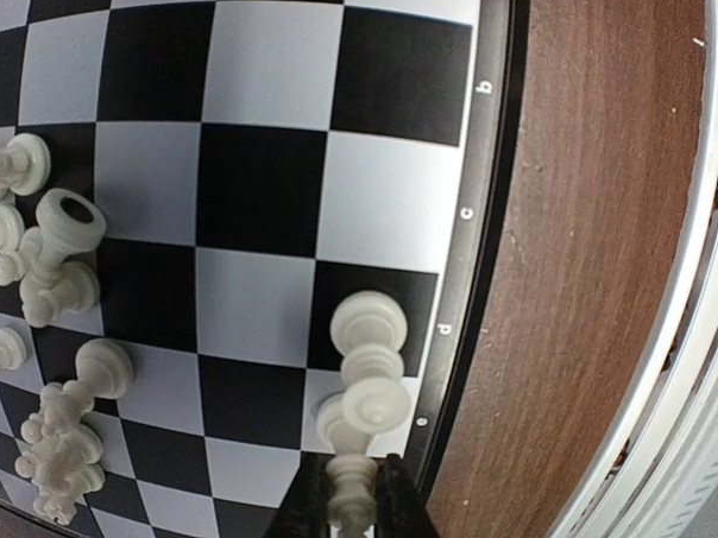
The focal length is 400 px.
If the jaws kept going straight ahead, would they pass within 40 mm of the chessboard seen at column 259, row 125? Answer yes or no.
No.
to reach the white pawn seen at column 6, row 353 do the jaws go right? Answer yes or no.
No.
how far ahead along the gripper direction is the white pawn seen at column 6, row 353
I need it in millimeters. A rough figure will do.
~16 mm.
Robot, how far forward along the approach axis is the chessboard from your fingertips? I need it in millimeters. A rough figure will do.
~32 mm.
